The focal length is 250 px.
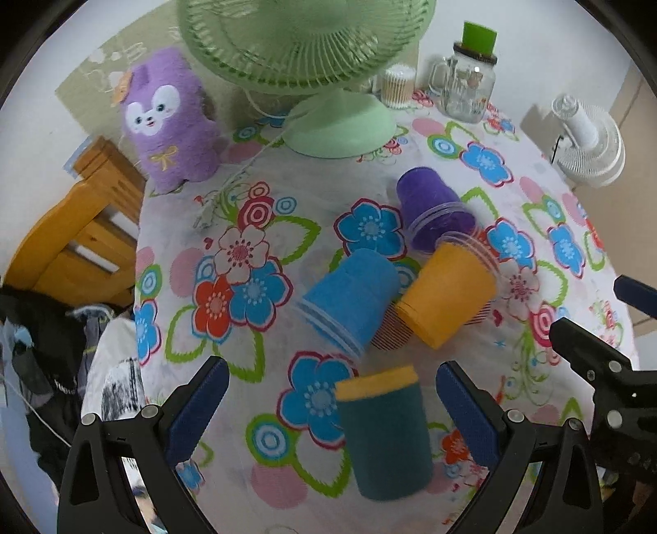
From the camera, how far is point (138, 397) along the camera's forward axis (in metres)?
0.34

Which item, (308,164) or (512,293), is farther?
(308,164)

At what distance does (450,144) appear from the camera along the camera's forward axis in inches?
12.24

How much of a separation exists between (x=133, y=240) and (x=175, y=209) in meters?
0.29

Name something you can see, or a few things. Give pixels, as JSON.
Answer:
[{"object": "wooden chair", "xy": [78, 242]}]

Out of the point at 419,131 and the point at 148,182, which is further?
the point at 148,182

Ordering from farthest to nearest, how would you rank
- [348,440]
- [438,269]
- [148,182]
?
[148,182], [438,269], [348,440]

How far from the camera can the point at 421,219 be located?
20.2cm

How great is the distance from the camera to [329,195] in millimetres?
295

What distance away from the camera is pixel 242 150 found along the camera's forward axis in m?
0.34

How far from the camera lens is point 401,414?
16.1 cm

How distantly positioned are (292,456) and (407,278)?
21.4 cm

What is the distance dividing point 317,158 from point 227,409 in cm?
33.2

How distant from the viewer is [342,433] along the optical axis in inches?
8.17

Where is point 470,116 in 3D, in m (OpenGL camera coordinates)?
(0.240, 0.292, -0.310)

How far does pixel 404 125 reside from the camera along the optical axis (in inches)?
13.02

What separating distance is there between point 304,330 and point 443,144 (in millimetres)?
331

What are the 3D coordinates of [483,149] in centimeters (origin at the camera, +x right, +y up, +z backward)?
(24.5, 21.8, -30.5)
